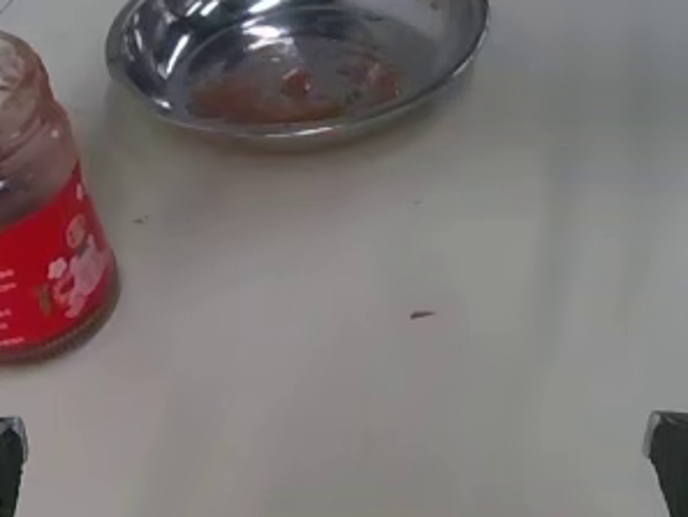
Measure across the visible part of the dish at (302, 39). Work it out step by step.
True size: about 13.6 cm
Edge pixels: (107, 39), (480, 39)
Apparent size = 480 - 107 = 373 px
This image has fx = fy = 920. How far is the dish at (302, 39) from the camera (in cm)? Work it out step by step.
Depth = focal length * true size / apparent size = 920 * 13.6 / 373 = 33.5 cm
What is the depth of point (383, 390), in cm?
24.8
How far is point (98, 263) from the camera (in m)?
0.261
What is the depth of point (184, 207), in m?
0.309
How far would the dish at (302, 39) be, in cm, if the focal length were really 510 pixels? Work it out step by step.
Depth = focal length * true size / apparent size = 510 * 13.6 / 373 = 18.6 cm
